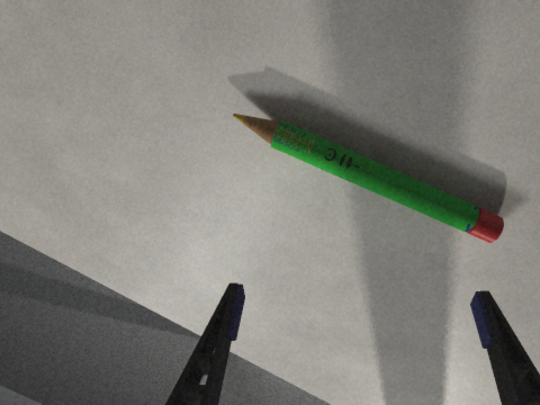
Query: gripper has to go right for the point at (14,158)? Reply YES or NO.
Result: NO
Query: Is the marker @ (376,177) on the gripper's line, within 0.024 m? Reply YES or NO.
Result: YES
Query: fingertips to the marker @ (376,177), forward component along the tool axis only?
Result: 0.071 m
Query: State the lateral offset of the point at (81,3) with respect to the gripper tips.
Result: left 0.124 m
